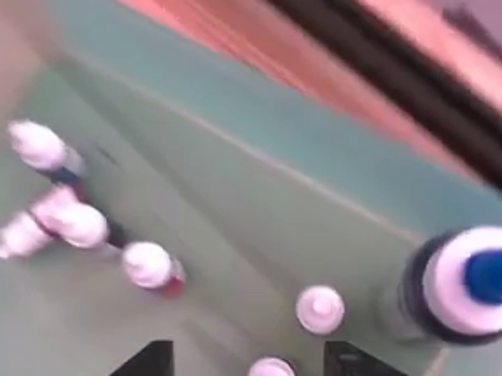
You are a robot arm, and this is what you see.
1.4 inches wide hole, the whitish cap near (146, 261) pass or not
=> yes
